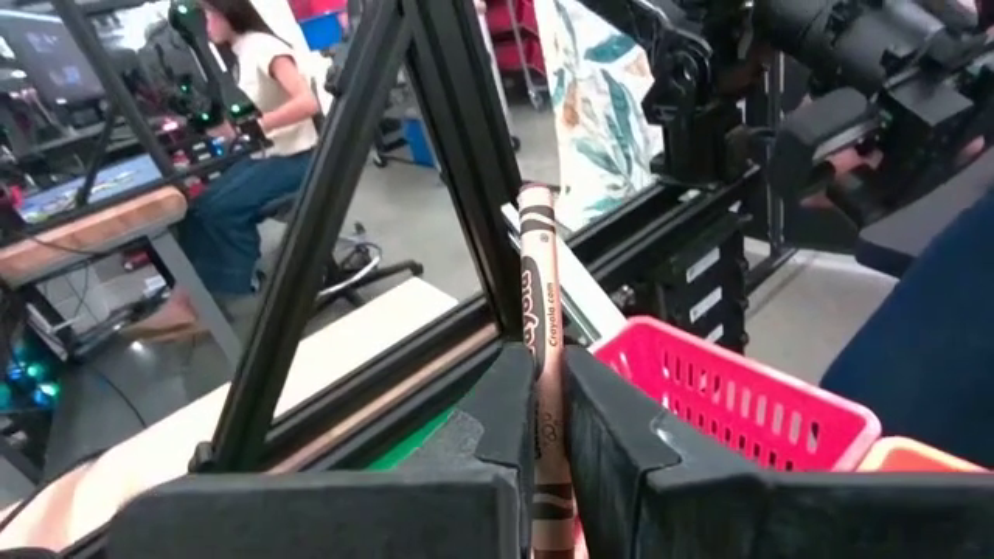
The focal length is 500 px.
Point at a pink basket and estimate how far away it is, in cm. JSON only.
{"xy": [795, 427], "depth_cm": 19.9}
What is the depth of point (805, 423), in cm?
19.4
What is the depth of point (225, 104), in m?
1.31
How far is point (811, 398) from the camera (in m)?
0.19
